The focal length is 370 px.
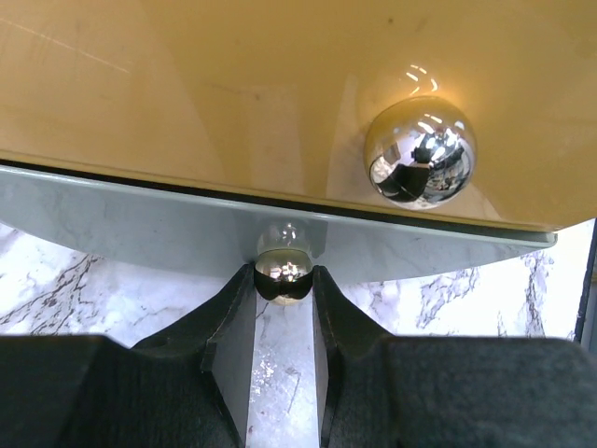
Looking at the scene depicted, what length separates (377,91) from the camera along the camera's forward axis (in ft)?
0.23

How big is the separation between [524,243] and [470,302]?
0.12 m

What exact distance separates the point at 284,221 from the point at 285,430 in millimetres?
110

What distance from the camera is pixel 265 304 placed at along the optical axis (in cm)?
19.3

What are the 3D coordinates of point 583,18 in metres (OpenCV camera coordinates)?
(0.048, -0.036, 0.062)

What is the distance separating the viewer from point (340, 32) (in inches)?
2.44

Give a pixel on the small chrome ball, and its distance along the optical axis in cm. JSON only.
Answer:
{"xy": [284, 264], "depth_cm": 13.1}

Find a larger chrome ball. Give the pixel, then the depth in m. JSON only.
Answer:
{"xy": [420, 151], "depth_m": 0.069}

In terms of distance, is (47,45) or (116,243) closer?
(47,45)

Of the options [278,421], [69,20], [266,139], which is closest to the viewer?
[69,20]

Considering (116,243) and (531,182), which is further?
(116,243)

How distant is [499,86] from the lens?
0.07 meters

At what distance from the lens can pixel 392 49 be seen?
6.5 centimetres

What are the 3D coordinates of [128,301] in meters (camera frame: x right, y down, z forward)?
(-0.080, 0.034, 0.169)

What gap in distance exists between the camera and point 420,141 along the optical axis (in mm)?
68

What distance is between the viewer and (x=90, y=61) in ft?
0.23

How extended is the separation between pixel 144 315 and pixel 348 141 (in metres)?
0.13

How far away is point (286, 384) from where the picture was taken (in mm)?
181

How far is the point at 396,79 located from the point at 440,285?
0.659 feet
